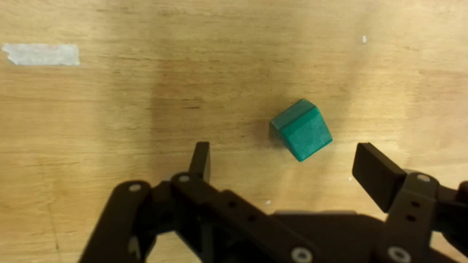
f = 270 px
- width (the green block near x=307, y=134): 0.035 m
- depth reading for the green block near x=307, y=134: 0.201 m
